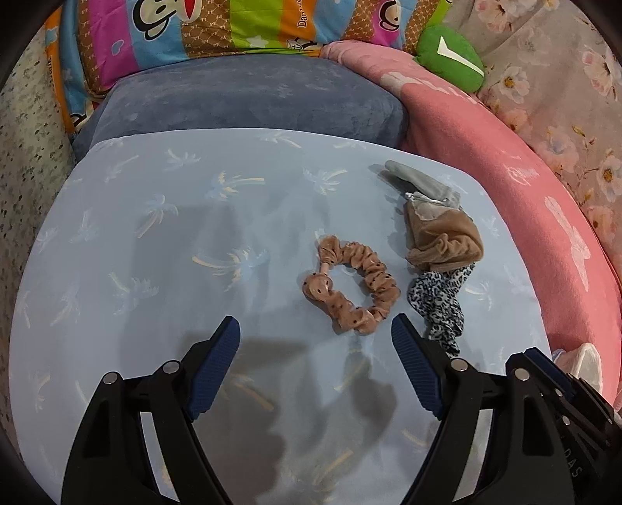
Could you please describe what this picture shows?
A black gripper with blue pads is held over a light blue patterned surface with a dotted scrunchie and some bunched fabric items on it, surrounded by a cushion and colourful fabrics.
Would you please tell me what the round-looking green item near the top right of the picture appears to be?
It appears to be a soft green cushion or plush item with a white mark on it.
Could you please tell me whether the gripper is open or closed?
It is open.
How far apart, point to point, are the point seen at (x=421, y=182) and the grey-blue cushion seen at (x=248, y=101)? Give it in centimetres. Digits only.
31.7
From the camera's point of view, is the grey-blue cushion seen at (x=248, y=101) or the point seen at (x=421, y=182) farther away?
grey-blue cushion
